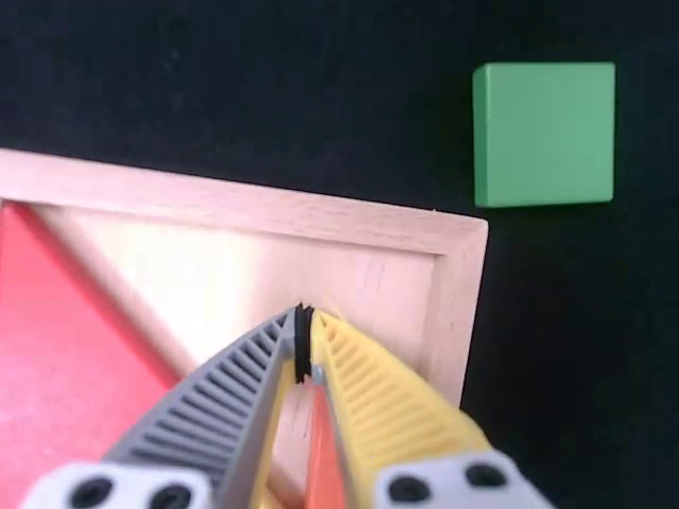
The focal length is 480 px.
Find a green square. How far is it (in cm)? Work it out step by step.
Position in the image: (543, 132)
Opposite edges: (544, 63), (544, 205)
Size in the image = 205 − 63 = 142 px
Real size ≈ 3.6 cm
Distance from the camera = focal length × real size ÷ size in the image = 480 × 3.6 ÷ 142 = 12.2 cm
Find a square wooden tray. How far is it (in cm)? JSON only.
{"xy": [458, 308], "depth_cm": 13.5}
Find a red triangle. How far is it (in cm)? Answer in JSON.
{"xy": [64, 351], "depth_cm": 12.4}
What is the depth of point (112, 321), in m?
0.12
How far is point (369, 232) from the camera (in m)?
0.13
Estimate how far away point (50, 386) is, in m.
0.12
